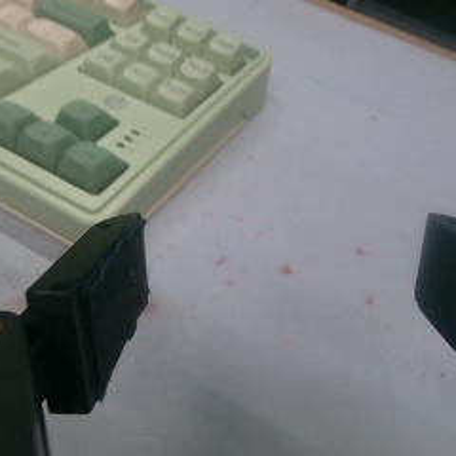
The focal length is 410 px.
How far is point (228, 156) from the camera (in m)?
0.214
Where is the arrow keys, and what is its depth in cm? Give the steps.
Position in the image: (50, 139)
Endpoints: (32, 163), (56, 126)
Span in pixels = √((56 - 32)² + (163 - 126)²) = 44 px
Real span ≈ 1.6 cm
Distance from the camera = focal length · real span / span in pixels = 410 · 1.6 / 44 = 14.9 cm
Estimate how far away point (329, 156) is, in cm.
23.5
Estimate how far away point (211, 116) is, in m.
0.190
